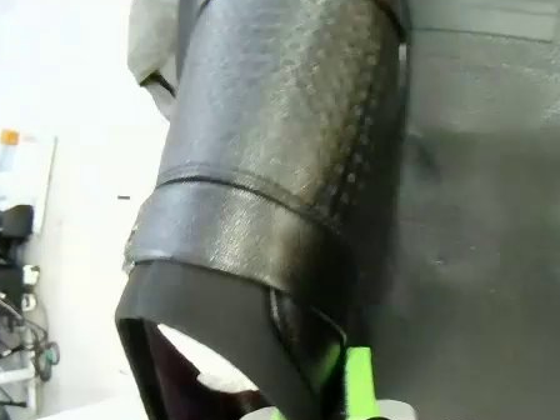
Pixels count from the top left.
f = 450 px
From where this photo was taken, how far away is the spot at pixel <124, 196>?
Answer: I'd estimate 72.5 inches.
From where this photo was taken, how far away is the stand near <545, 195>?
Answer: I'd estimate 5.6 inches.
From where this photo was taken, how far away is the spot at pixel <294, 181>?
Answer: I'd estimate 4.7 inches.
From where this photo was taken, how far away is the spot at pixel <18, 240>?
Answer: I'd estimate 90.6 inches.
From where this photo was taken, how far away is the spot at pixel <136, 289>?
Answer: I'd estimate 4.5 inches.
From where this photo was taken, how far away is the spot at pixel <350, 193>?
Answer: I'd estimate 5.0 inches.
